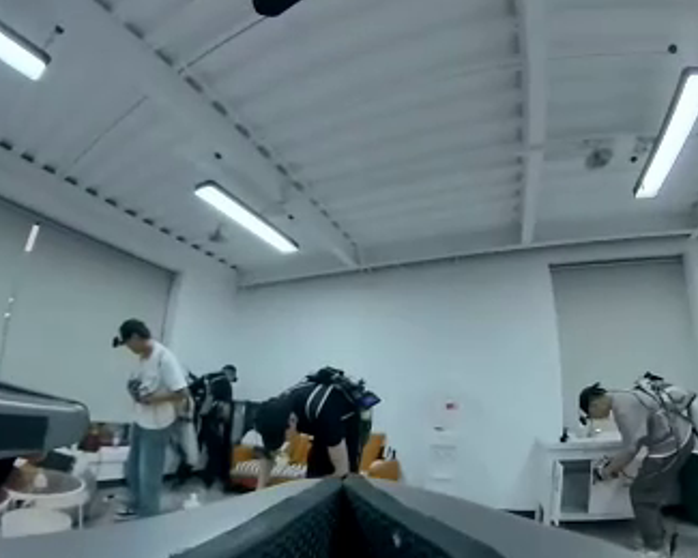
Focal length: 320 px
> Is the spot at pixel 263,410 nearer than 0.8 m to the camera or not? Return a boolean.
false
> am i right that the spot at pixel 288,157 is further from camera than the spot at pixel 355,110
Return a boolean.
true
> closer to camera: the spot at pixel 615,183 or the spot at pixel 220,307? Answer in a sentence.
That's the spot at pixel 615,183.
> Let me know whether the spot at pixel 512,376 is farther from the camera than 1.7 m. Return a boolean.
true
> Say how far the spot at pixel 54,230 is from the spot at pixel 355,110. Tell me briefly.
About 3.03 m apart.
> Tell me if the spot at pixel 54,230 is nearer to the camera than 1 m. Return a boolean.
false
